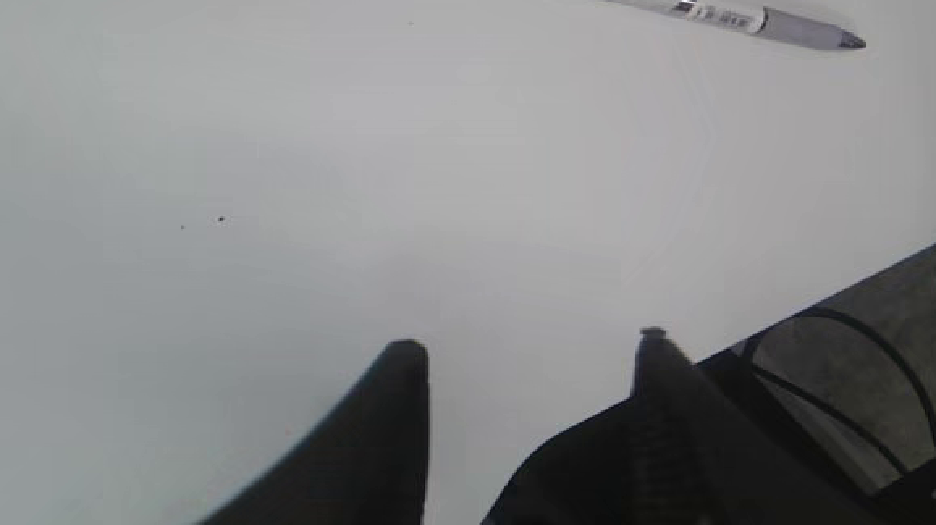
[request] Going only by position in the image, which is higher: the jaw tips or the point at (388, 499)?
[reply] the jaw tips
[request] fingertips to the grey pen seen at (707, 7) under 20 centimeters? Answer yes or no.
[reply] no
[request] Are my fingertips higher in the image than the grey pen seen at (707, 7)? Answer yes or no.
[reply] no
